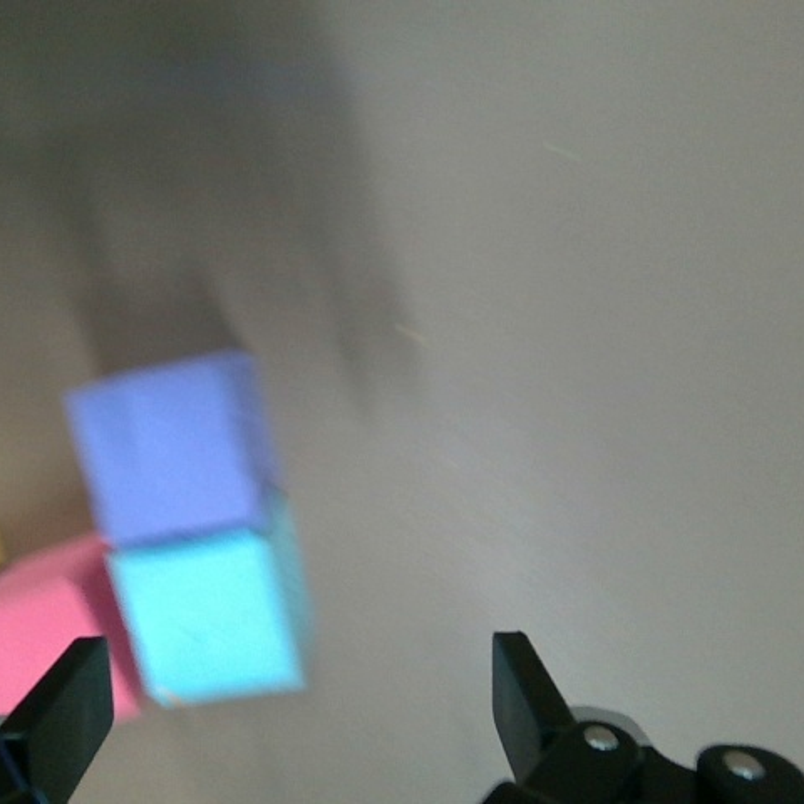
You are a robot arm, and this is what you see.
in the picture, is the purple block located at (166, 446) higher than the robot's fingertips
yes
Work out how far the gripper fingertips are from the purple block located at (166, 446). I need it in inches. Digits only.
3.4
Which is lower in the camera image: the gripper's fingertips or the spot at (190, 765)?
the spot at (190, 765)
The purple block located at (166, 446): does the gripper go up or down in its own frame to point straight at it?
up
